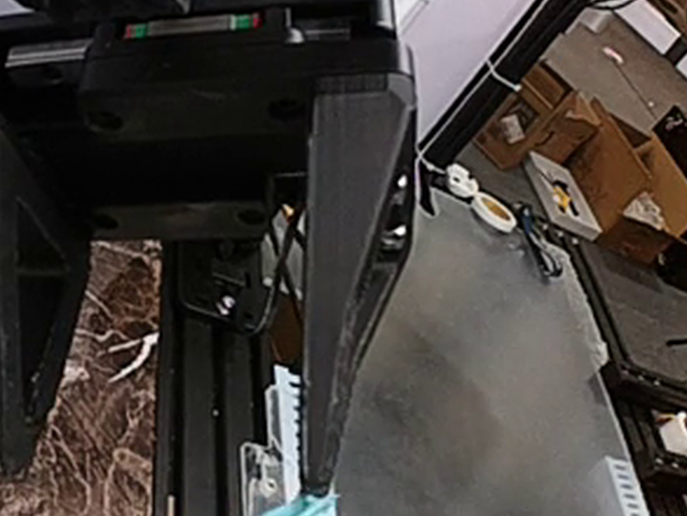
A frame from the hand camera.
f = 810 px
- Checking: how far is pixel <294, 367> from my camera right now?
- About 57.7 centimeters from the camera.
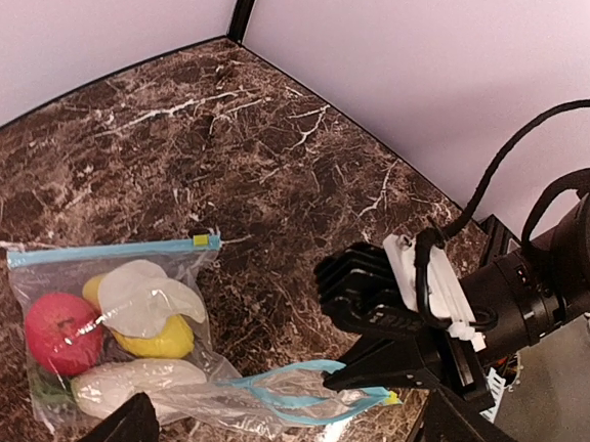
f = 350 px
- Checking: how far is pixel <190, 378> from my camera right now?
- About 27.2 centimeters from the camera.
